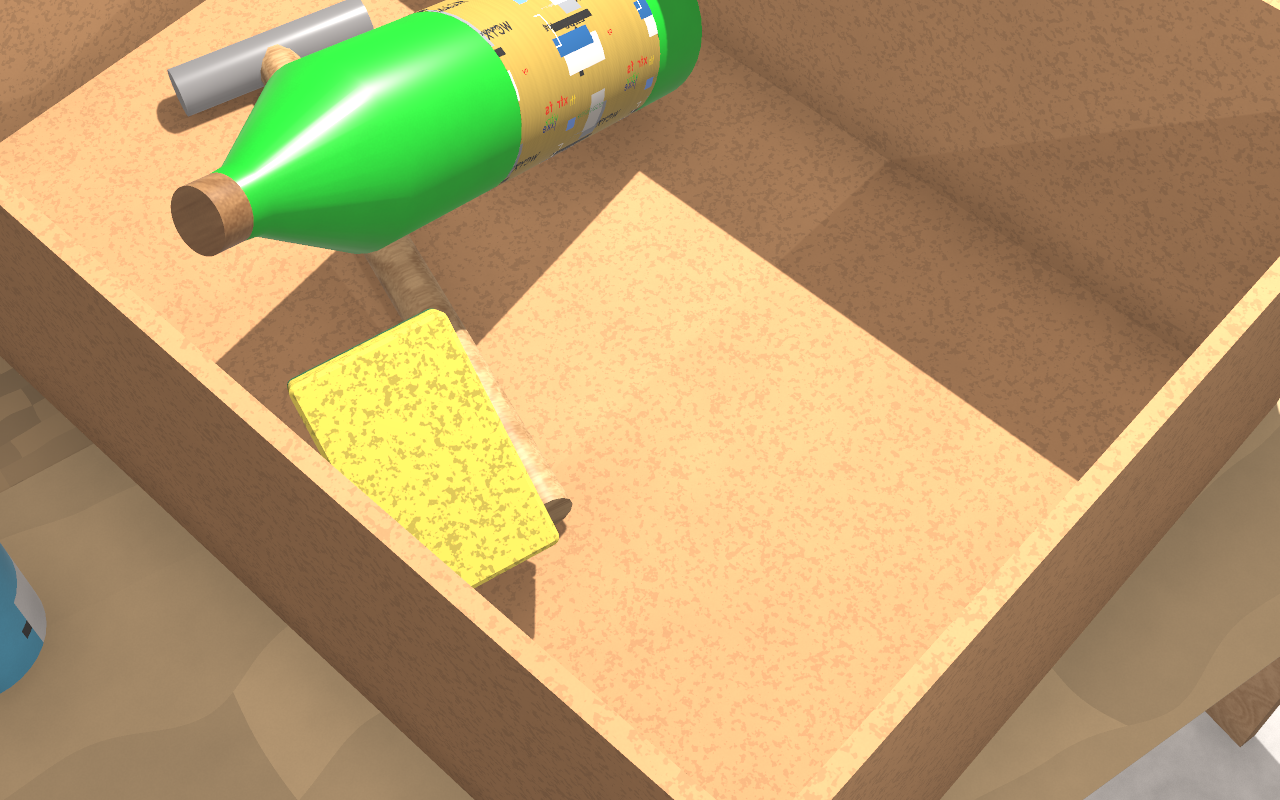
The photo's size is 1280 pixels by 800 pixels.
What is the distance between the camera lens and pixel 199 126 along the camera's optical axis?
0.92 meters

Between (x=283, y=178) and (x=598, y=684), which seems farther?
(x=598, y=684)

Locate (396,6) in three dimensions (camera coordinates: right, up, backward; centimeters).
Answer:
(-13.8, 22.3, -96.6)

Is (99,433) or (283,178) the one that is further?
(99,433)

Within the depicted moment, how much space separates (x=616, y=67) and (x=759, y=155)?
0.376 feet

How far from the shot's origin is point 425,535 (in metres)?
0.72

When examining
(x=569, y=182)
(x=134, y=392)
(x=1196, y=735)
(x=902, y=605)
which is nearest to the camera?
(x=134, y=392)

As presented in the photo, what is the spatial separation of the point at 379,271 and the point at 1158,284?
14.87 inches

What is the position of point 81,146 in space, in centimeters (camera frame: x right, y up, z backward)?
(-29.9, 13.6, -91.3)

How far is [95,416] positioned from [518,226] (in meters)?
0.24

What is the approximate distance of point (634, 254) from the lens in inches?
34.29

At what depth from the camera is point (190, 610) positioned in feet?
2.53

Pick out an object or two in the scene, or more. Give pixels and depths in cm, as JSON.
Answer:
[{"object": "bottle", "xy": [432, 117], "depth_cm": 72.4}]

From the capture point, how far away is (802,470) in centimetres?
80.3

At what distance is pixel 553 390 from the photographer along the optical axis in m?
0.83

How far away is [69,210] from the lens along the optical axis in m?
0.89

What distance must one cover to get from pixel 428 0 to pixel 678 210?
207 millimetres

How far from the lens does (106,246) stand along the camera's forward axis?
2.877 feet
